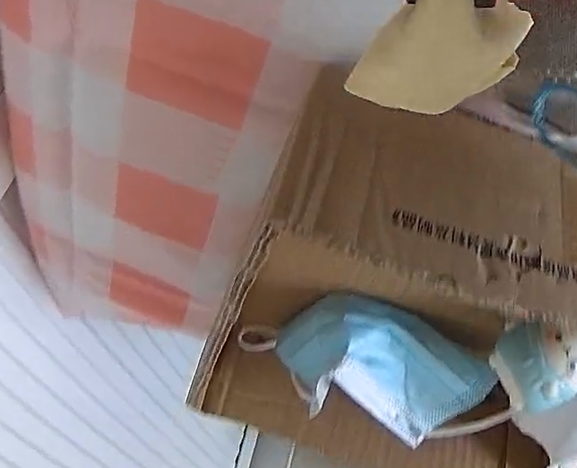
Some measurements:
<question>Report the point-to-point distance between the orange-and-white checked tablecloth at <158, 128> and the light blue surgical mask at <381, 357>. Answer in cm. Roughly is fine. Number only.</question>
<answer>16</answer>
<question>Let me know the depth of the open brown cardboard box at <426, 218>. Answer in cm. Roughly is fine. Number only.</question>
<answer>21</answer>
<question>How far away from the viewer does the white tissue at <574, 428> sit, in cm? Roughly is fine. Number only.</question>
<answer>32</answer>
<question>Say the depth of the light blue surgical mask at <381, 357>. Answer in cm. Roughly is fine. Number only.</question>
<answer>34</answer>
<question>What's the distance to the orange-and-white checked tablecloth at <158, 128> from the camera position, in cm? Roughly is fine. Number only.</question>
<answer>31</answer>
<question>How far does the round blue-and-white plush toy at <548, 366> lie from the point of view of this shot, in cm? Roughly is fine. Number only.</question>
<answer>29</answer>
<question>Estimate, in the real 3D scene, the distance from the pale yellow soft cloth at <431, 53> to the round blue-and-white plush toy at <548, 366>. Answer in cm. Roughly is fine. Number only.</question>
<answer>21</answer>
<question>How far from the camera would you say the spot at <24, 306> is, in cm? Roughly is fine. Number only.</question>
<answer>51</answer>
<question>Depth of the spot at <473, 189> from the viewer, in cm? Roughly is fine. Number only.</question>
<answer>22</answer>
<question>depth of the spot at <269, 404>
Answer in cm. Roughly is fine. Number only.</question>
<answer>42</answer>
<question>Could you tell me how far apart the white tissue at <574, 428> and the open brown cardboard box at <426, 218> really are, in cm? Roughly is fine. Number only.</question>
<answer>19</answer>
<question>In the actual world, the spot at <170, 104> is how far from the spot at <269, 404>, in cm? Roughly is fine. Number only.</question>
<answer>21</answer>
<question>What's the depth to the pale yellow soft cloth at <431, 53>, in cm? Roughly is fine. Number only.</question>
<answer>13</answer>
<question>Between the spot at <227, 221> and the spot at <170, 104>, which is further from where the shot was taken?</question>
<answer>spot at <227, 221></answer>
